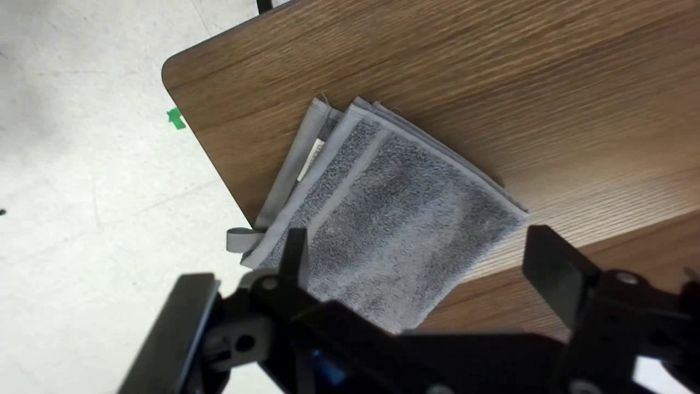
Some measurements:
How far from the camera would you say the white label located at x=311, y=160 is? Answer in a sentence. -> Its depth is about 322 mm.
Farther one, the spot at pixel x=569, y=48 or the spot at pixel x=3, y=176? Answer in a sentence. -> The spot at pixel x=3, y=176, it's more distant.
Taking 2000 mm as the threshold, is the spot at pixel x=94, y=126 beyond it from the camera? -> no
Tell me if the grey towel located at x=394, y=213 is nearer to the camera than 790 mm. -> yes
